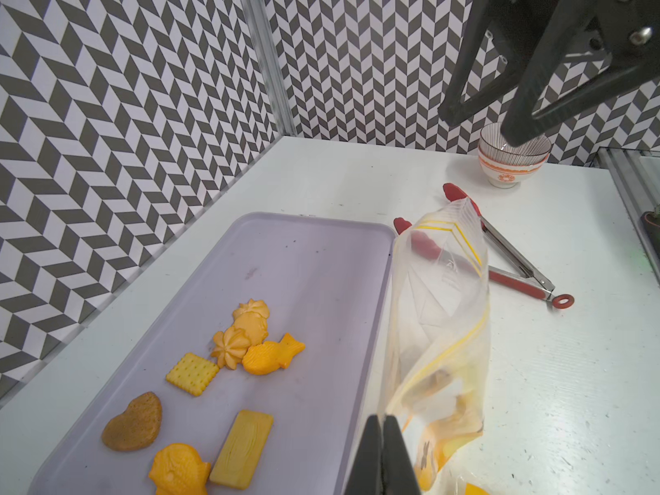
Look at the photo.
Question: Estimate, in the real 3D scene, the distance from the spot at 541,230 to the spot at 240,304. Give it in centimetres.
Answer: 44.3 cm.

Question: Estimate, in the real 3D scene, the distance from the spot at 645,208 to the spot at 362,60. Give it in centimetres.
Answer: 58.0 cm.

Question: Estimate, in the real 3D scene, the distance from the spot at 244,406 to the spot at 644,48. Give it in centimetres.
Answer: 37.0 cm.

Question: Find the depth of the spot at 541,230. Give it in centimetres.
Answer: 38.9 cm.

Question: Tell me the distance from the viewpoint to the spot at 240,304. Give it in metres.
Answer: 0.367 m.

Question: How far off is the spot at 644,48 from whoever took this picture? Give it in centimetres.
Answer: 11.2 cm.

